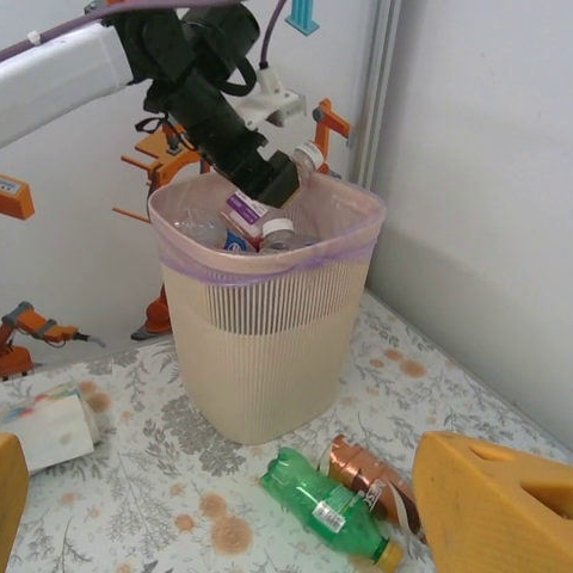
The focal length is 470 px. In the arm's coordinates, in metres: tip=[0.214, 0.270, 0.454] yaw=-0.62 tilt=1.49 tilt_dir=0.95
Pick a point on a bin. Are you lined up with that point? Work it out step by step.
Bin: pixel (262, 322)
Going straight down, the gripper lands: below the picture
Error right in the picture ≈ 0.050 m
Error up in the picture ≈ 0.355 m
Picture right, in the arm's axes = (cos(yaw), sin(yaw)) = (cos(-0.62), sin(-0.62)) = (0.814, -0.581)
Picture up, in the arm's axes = (-sin(yaw), cos(yaw)) = (0.581, 0.814)
Move = error right * picture right + error up * picture up = 0.050 * (0.814, -0.581) + 0.355 * (0.581, 0.814) = (0.247, 0.260) m
New position = tip + move = (0.214, 0.270) + (0.247, 0.260) = (0.461, 0.530) m
Distance to move = sqrt(0.247^2 + 0.260^2) = 0.359 m
Lined up (within 0.02 m)? 0.359 >= 0.02, so no
